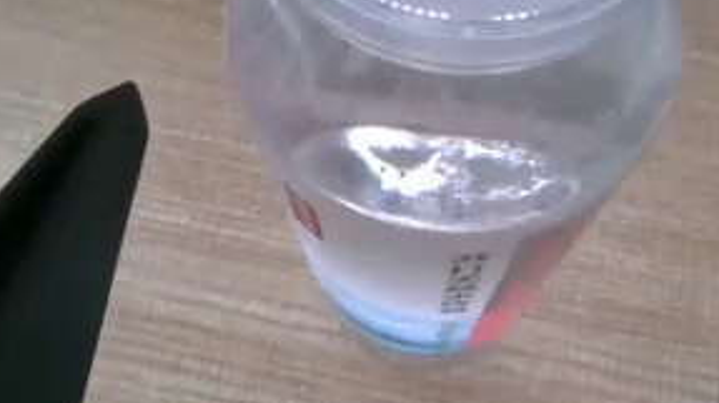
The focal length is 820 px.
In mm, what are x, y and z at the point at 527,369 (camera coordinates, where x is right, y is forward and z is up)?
(49, 243, -49)

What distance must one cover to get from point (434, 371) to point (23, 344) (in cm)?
17.2

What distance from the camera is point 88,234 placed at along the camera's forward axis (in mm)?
102

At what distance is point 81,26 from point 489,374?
0.601 ft

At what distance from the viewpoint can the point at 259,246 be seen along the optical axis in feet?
0.855

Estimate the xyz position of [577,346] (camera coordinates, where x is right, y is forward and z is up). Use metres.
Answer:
(0.065, 0.244, -0.043)

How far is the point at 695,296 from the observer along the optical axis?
0.807ft

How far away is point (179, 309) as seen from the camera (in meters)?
0.257

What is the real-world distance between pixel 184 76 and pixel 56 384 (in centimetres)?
20.1

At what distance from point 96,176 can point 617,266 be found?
185 millimetres

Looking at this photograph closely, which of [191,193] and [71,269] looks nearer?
[71,269]

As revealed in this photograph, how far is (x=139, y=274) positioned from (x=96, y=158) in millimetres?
163

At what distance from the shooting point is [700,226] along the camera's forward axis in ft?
0.828

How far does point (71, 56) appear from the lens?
28.7cm

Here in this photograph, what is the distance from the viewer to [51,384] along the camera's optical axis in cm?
9.1

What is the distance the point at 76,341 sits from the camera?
98mm

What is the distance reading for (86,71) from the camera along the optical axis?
0.935ft

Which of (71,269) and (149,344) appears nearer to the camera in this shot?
(71,269)

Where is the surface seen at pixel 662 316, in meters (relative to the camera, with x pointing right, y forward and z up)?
(0.091, 0.245, -0.034)

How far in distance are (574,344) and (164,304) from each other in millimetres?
125
